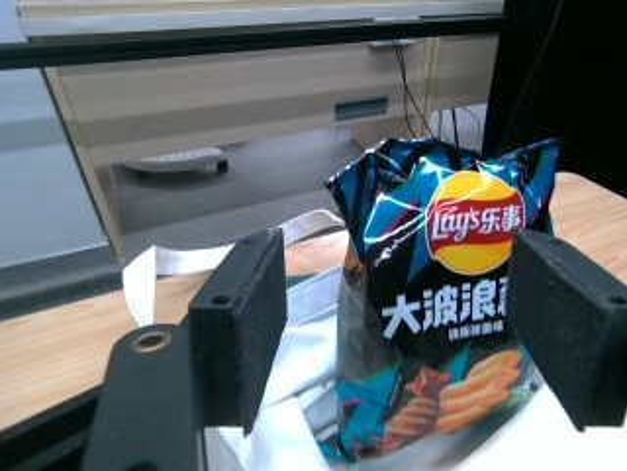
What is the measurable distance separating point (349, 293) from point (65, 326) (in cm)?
29.3

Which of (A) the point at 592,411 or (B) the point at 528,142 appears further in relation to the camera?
(B) the point at 528,142

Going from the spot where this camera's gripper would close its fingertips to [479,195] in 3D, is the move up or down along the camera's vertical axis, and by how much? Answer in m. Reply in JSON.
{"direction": "up", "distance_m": 0.029}

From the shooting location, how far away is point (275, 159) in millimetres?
2049

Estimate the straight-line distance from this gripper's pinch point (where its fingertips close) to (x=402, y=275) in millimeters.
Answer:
106

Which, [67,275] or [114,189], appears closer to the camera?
[67,275]

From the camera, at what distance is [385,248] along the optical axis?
213mm

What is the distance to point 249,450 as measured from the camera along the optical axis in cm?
26.1

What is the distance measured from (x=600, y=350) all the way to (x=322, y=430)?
260 mm

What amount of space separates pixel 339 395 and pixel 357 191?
13.3cm

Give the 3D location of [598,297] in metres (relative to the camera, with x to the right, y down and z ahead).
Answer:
(0.048, 0.010, 0.067)

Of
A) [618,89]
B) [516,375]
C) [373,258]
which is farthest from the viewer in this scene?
[618,89]

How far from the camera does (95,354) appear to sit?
0.375m

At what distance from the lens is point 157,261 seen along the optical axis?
37.4 centimetres

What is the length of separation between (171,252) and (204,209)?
4.411 feet

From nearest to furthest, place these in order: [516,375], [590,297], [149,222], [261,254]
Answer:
[590,297]
[261,254]
[516,375]
[149,222]

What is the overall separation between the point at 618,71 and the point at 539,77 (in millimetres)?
253

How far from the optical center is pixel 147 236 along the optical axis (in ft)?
5.163

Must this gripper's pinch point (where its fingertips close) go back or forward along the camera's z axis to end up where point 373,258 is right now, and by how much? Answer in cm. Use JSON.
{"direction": "forward", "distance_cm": 10.1}

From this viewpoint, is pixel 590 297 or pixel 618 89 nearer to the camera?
pixel 590 297

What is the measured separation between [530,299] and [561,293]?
1.2 cm

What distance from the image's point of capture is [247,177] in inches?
75.21

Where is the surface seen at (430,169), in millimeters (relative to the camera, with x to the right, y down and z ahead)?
(62, -35, 221)

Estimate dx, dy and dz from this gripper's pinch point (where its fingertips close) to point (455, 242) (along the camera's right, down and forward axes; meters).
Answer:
(0.054, -0.004, 0.105)

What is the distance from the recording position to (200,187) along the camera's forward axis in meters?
1.852

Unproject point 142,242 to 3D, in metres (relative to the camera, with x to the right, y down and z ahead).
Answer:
(-0.594, 0.024, 1.546)

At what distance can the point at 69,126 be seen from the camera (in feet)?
3.954
